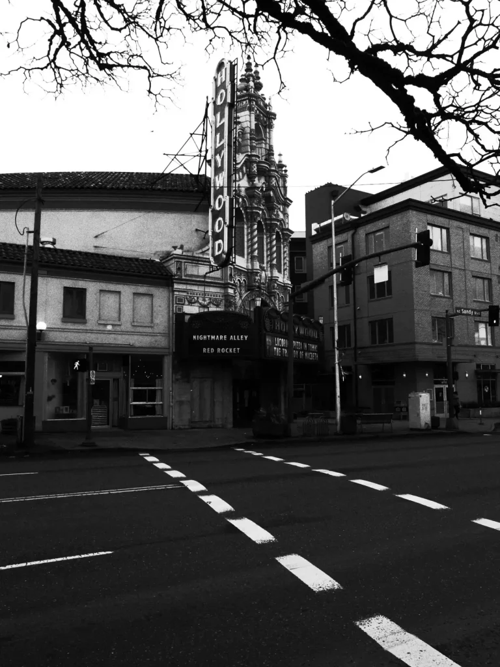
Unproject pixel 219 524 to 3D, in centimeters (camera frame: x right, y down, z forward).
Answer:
(-43, 270, 795)

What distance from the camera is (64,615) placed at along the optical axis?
192 inches

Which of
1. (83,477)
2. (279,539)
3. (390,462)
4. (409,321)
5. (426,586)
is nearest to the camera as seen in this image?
(426,586)

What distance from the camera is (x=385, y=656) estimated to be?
13.7 feet

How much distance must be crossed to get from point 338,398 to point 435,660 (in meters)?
20.6

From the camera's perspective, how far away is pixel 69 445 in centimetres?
1881

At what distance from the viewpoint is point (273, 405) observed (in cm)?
2900

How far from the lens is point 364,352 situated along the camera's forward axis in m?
42.0

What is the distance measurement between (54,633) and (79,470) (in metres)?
9.08

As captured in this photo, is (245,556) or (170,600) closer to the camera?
(170,600)

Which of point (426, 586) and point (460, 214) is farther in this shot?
point (460, 214)

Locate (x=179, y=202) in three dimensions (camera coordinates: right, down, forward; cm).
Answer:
(-370, -683, 2939)

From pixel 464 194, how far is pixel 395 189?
47.6 m

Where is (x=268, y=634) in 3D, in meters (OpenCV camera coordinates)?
(0.15, 2.41, 4.49)

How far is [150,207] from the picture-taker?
29.2 meters

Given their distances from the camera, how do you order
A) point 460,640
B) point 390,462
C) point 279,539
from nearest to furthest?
point 460,640 → point 279,539 → point 390,462

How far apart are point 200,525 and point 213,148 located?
20.0 metres

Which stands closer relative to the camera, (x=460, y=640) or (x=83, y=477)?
(x=460, y=640)

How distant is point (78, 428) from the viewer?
76.6 feet

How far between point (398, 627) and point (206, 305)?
22.7m

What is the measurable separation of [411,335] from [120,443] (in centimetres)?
2477

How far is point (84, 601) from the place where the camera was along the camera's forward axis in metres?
5.18

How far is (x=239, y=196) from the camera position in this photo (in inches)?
1124
